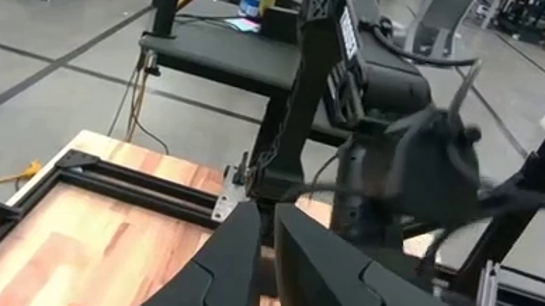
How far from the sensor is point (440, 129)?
31.1 cm

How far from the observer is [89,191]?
0.789m

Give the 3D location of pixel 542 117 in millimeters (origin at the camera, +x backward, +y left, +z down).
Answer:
(-4370, -2442, -329)

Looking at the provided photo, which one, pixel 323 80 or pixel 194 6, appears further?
pixel 194 6

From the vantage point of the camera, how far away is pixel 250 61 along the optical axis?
1.100 metres

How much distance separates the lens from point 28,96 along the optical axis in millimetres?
2509

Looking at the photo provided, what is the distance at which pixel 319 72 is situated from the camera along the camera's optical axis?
0.628 m

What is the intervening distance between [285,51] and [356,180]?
0.913m

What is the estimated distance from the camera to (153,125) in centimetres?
252.6

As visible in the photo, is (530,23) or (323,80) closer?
(323,80)

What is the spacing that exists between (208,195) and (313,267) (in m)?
0.801

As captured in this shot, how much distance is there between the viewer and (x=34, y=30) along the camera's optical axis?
3.288m

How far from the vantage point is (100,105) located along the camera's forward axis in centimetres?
263.7

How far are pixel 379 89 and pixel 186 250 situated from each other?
472 millimetres

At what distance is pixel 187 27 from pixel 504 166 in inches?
109.48

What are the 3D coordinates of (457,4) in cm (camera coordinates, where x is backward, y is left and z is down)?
(-304.8, -118.6, -96.3)

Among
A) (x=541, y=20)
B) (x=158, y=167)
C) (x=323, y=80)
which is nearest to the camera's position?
(x=323, y=80)

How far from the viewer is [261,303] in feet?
2.262

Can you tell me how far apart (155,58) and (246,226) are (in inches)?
40.86

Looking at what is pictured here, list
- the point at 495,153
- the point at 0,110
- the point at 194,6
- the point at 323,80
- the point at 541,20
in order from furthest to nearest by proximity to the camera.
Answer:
the point at 541,20 → the point at 495,153 → the point at 0,110 → the point at 194,6 → the point at 323,80

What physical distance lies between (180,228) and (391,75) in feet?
1.657

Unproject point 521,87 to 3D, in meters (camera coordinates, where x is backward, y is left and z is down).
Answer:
(-5.034, -2.606, -0.692)

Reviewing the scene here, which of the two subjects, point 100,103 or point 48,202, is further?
point 100,103
